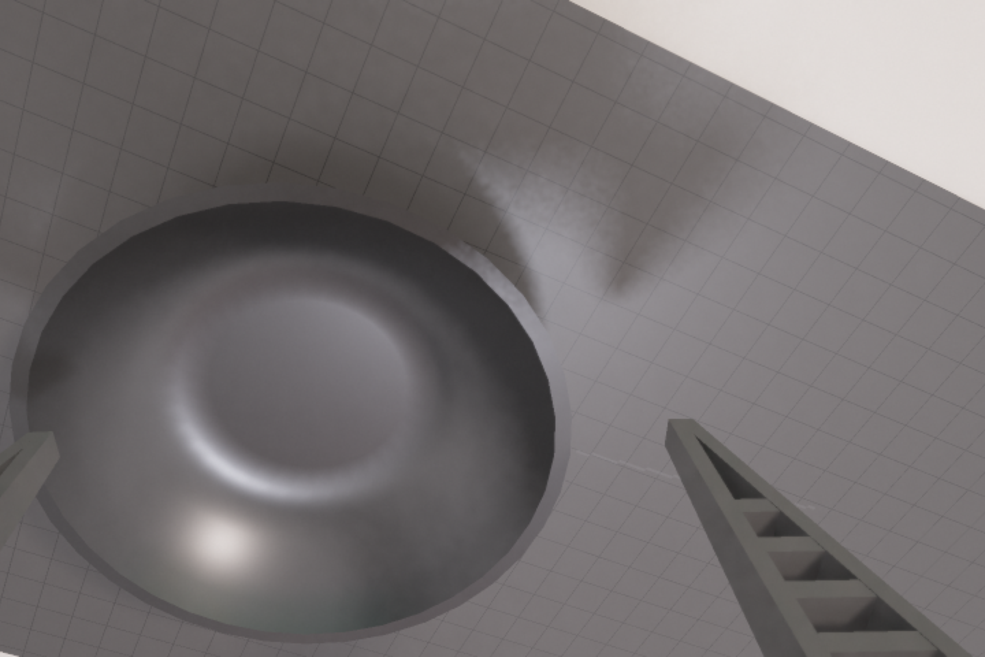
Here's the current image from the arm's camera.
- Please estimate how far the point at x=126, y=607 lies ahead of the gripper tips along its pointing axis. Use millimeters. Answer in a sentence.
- Counting only the direction the gripper points, the point at x=126, y=607 is ahead of the jaw tips by 38 mm.
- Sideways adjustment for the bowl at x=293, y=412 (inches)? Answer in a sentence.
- To line the gripper up with the bowl at x=293, y=412, it needs to move 0.7 in to the left.
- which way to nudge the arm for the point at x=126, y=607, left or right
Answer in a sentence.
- Aligning the TCP with the point at x=126, y=607 requires a shift to the left.
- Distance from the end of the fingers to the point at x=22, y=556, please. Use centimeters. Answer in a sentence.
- Measured at the fingertips, my distance to the point at x=22, y=556 is 11.3 cm.
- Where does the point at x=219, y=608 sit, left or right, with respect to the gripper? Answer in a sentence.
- Compared with the jaws, the point at x=219, y=608 is off to the left.
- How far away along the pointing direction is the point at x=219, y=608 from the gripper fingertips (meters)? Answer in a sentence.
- Looking down the gripper's axis, the fingertips are behind the point at x=219, y=608 by 0.014 m.
